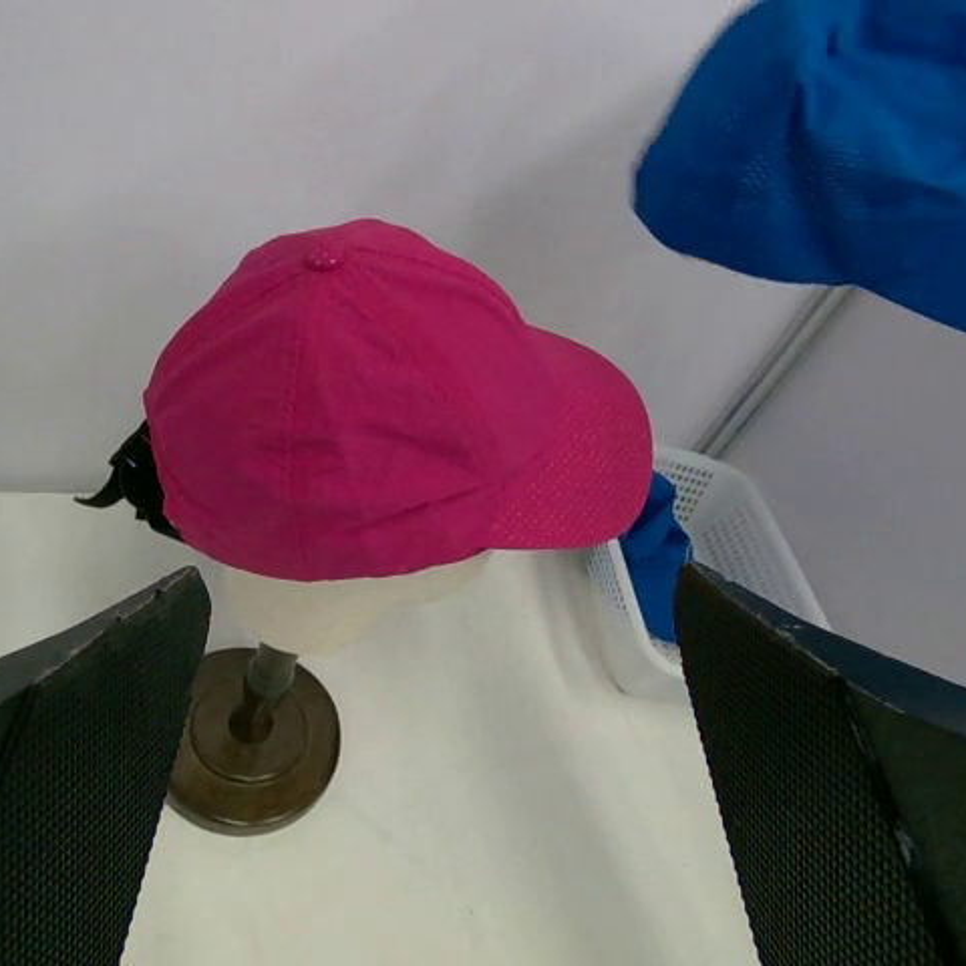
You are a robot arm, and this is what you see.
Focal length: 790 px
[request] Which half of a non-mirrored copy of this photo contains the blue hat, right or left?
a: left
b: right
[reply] b
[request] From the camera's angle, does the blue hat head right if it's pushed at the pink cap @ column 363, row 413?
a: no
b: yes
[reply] a
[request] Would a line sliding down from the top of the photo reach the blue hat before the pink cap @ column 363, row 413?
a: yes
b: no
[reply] a
